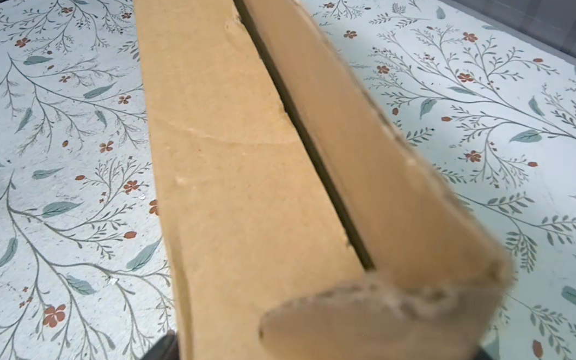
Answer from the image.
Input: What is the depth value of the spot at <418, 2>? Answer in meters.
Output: 0.472 meters
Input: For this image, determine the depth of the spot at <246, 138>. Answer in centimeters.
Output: 12.9 centimeters
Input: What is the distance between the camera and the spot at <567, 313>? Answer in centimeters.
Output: 24.4 centimeters
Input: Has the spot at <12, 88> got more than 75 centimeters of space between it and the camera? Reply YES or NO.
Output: NO
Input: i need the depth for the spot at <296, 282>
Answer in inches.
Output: 3.8 inches
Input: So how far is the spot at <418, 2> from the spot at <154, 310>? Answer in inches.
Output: 18.0 inches
